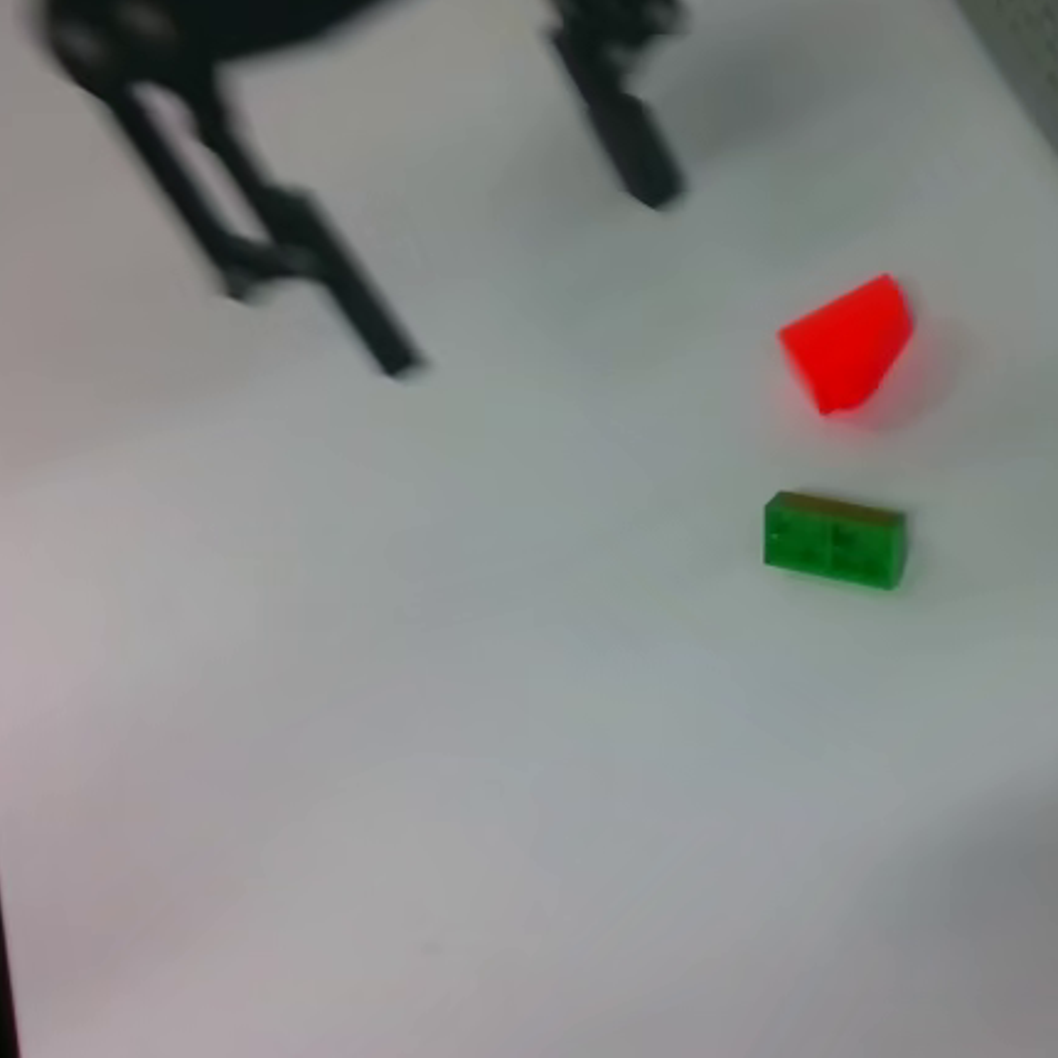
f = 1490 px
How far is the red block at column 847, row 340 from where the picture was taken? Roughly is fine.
36 cm.
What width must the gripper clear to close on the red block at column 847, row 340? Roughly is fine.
3 cm.
